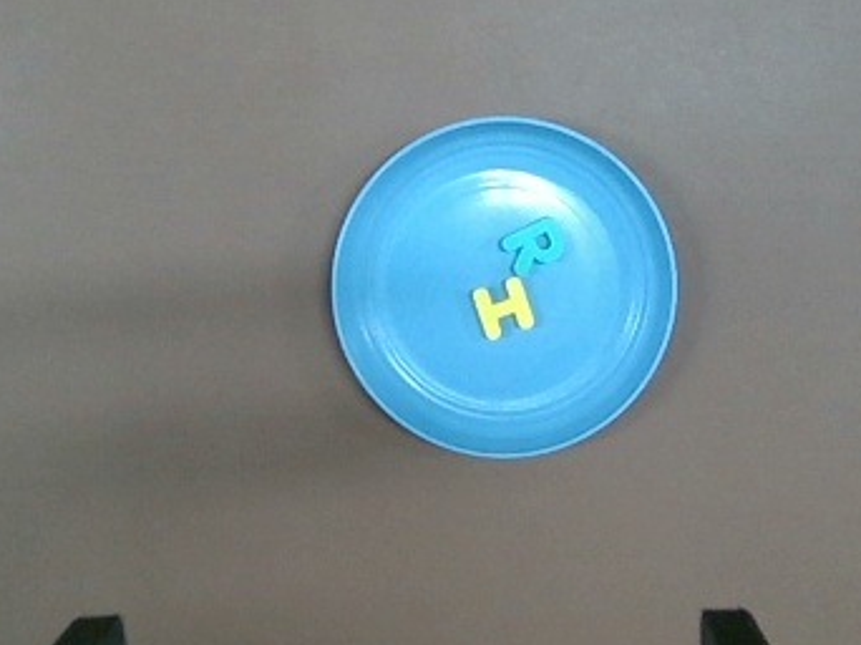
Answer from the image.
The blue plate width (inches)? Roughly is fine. 8 in
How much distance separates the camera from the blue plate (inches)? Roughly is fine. 23 in
